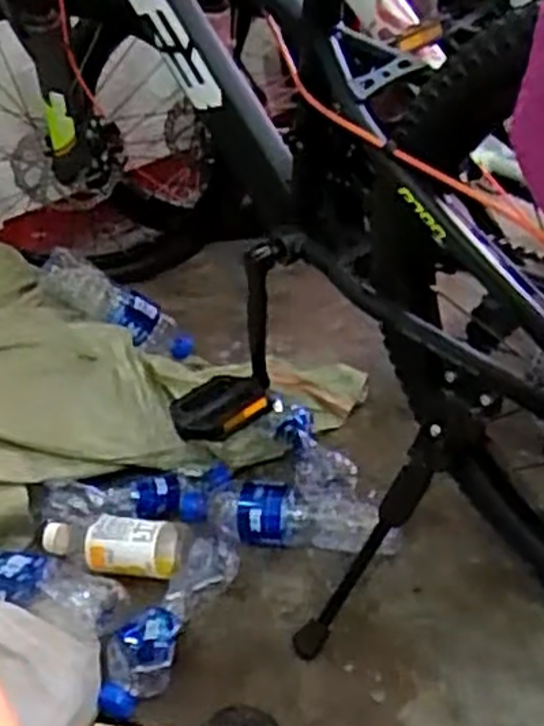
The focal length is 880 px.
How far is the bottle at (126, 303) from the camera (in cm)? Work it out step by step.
Endpoints: (44, 262), (191, 354)
Real size ≈ 23.5 cm
Size in pixels = √((191 − 44)² + (354 − 262)²) = 173 px
Depth = focal length × real size ÷ size in pixels = 880 × 23.5 ÷ 173 = 119.5 cm
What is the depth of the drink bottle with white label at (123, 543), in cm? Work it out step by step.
Endpoints: (40, 536), (183, 553)
Real size ≈ 14.7 cm
Size in pixels = √((183 − 40)² + (553 − 536)²) = 144 px
Depth = focal length × real size ÷ size in pixels = 880 × 14.7 ÷ 144 = 89.8 cm
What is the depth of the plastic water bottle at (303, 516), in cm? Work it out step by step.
Endpoints: (208, 506), (374, 526)
Real size ≈ 17.3 cm
Size in pixels = √((374 − 208)² + (526 − 506)²) = 167 px
Depth = focal length × real size ÷ size in pixels = 880 × 17.3 ÷ 167 = 91.2 cm
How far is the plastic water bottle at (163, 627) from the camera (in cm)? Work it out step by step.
Endpoints: (217, 532), (103, 715)
Real size ≈ 20.2 cm
Size in pixels = √((217 − 103)² + (715 − 532)²) = 216 px
Depth = focal length × real size ÷ size in pixels = 880 × 20.2 ÷ 216 = 82.3 cm
